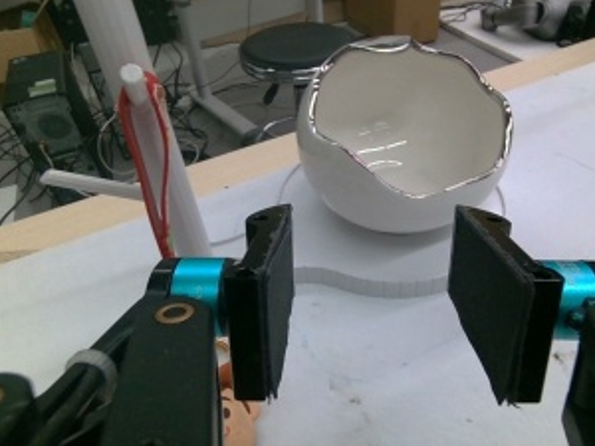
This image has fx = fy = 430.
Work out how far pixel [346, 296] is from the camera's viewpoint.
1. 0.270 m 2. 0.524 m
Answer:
1. 0.270 m
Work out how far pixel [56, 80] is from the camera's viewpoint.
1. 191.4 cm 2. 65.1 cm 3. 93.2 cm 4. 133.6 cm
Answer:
4. 133.6 cm
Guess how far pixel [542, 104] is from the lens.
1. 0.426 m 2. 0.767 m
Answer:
1. 0.426 m
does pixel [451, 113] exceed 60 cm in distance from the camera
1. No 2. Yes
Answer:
1. No
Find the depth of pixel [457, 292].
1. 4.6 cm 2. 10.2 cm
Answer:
2. 10.2 cm
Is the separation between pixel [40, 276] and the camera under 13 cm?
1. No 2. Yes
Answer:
1. No
